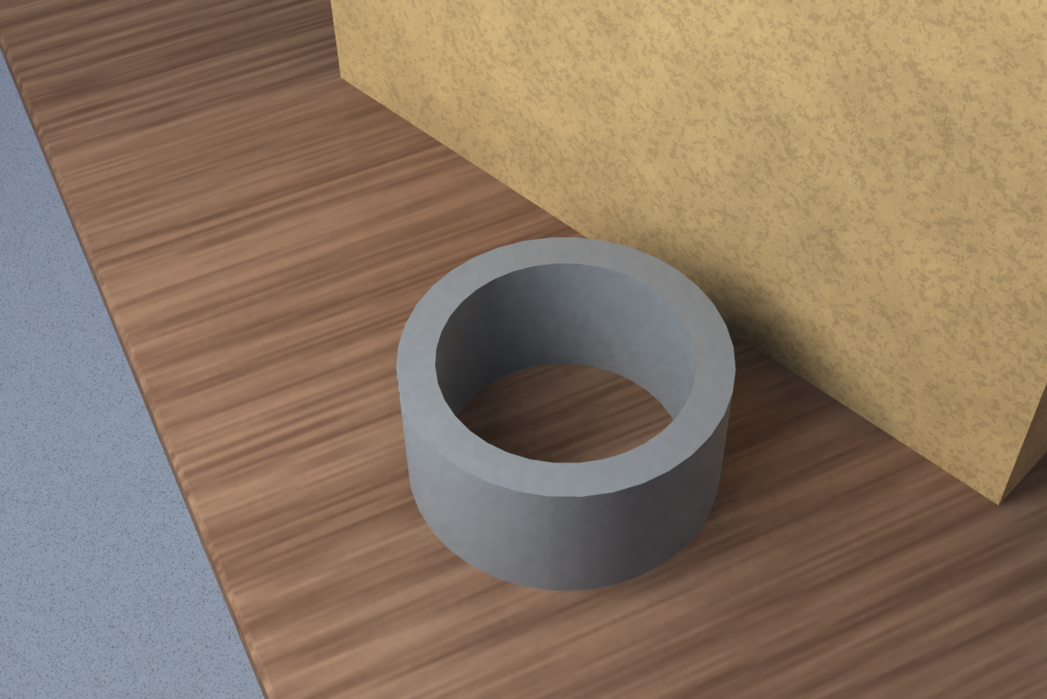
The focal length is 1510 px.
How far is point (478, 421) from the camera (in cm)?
48.7
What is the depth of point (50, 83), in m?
0.599
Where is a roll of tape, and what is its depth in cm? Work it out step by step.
Pixel: (565, 325)
Edge pixels: (536, 587), (582, 238)
Size in the image = √((582 − 536)² + (587 − 238)²) = 352 px
Physical size ≈ 10.9 cm
Depth = focal length × physical size / size in the image = 1510 × 10.9 / 352 = 46.8 cm
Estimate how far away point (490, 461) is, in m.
0.417
